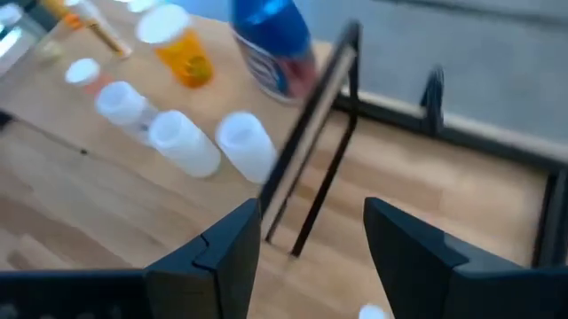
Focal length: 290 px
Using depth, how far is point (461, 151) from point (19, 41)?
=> 23.8 inches
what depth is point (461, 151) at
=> 14.9 inches
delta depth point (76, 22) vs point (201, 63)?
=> 3.8 inches
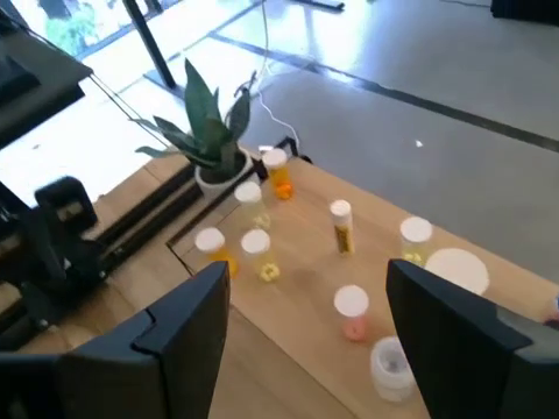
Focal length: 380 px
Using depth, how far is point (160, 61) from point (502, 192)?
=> 86.5 inches
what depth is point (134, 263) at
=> 24.9 inches
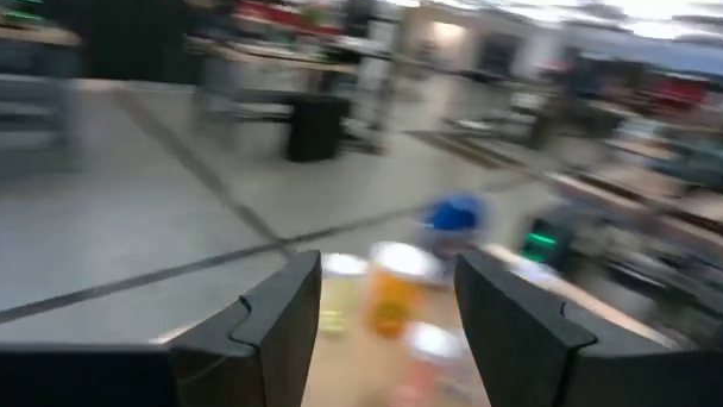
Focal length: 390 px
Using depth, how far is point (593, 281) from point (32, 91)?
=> 137.4 inches
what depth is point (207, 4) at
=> 143.8 inches
